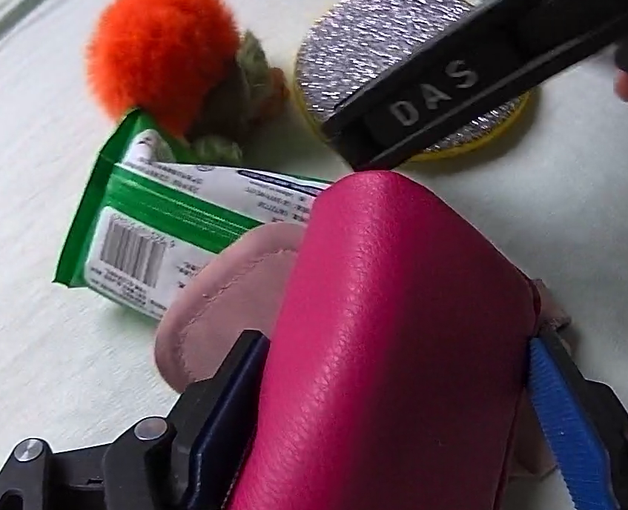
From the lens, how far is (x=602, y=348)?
0.122 meters

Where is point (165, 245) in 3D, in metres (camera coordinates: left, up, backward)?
(0.051, 0.003, -0.150)

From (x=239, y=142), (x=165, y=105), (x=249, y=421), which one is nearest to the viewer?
(x=249, y=421)

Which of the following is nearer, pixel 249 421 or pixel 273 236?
pixel 249 421

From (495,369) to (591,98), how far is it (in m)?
0.137

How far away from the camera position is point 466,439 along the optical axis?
0.088 m

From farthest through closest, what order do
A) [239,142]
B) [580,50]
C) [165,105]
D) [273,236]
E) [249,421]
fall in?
[239,142]
[165,105]
[273,236]
[249,421]
[580,50]

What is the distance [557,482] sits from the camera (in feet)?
0.362

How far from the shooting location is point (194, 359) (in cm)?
12.8

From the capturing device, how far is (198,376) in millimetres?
127

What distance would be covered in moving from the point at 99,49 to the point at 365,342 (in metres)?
0.158

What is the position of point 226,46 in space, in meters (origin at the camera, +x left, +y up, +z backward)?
(0.038, 0.082, -0.166)

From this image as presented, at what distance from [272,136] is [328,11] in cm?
8.2

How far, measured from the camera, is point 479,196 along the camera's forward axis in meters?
0.154

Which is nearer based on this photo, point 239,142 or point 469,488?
point 469,488

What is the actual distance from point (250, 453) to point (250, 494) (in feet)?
0.033

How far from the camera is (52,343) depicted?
0.166m

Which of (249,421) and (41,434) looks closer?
(249,421)

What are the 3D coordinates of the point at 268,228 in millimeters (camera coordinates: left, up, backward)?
(14, 8, -137)

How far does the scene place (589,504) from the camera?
5.8 centimetres

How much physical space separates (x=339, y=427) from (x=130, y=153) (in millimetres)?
126

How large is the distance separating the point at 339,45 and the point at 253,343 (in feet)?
0.495

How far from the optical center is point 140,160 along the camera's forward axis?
0.501 feet
